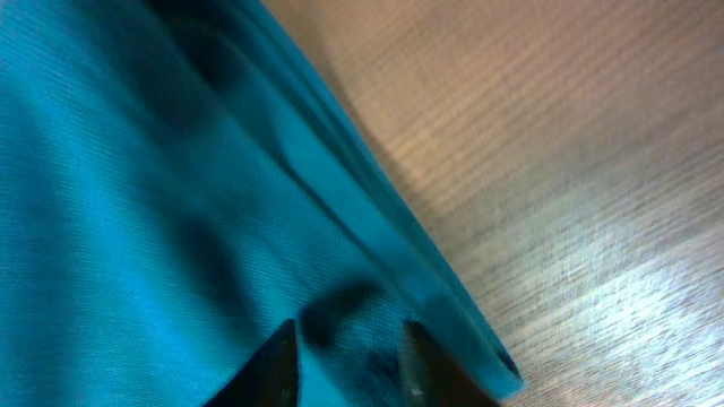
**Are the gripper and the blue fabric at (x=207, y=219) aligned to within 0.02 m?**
No

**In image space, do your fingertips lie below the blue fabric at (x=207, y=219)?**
Yes.

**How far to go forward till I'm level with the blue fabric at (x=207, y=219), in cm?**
3.0 cm.

